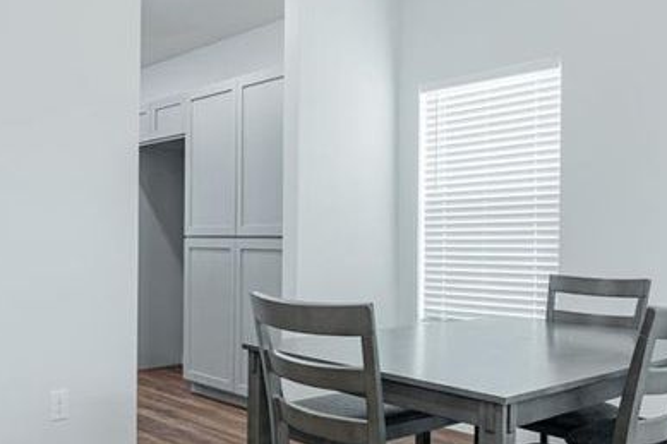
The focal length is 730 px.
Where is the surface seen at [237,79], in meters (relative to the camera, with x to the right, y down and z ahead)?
(-0.68, -0.97, 4.97)

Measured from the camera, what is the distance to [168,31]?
558cm

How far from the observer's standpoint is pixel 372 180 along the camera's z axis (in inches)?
179

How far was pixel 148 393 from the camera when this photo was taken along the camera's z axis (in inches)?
197

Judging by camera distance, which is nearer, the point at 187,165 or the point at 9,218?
the point at 9,218

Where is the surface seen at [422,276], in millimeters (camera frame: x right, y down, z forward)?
(519, 341, 4603)

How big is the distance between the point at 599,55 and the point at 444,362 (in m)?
2.37

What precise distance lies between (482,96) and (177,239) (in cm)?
296

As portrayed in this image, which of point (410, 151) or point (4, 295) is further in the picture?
point (410, 151)

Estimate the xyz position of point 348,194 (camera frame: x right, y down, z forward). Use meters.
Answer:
(0.07, -0.16, 4.40)

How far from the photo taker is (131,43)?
335cm

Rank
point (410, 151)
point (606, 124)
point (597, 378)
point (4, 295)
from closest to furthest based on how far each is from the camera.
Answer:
point (597, 378), point (4, 295), point (606, 124), point (410, 151)

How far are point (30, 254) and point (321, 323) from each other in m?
1.73

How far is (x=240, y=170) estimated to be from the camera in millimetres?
4927

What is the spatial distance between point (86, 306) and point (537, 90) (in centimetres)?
264

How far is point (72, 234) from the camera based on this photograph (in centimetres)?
311

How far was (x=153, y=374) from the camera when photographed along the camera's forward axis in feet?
18.8

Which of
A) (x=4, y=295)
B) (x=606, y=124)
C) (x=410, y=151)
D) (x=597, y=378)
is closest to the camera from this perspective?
(x=597, y=378)

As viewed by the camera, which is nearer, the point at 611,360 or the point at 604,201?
the point at 611,360

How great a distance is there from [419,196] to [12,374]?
8.72 ft

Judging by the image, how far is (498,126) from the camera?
14.1 feet

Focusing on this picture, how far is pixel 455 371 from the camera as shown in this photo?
199 centimetres

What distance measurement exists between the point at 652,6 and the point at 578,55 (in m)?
0.39
